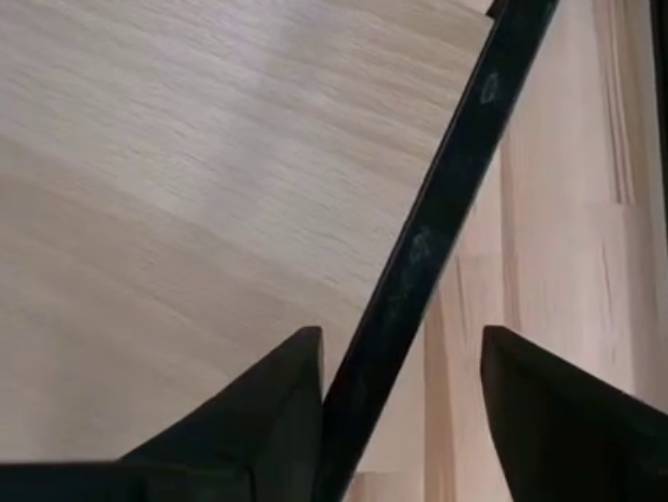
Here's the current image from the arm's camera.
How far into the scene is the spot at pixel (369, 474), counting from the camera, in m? 0.276 m
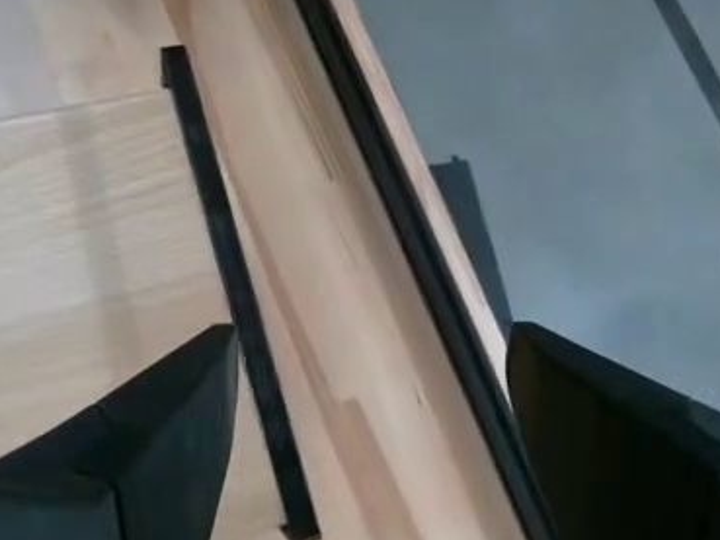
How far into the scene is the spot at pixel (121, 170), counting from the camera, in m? 0.270 m
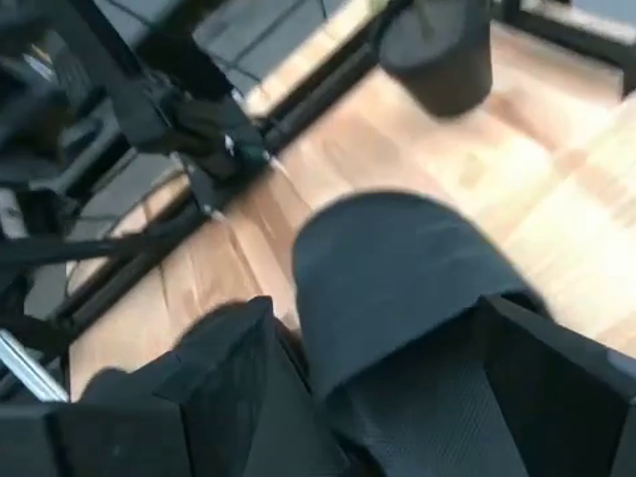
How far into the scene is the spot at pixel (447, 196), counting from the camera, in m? 0.417 m
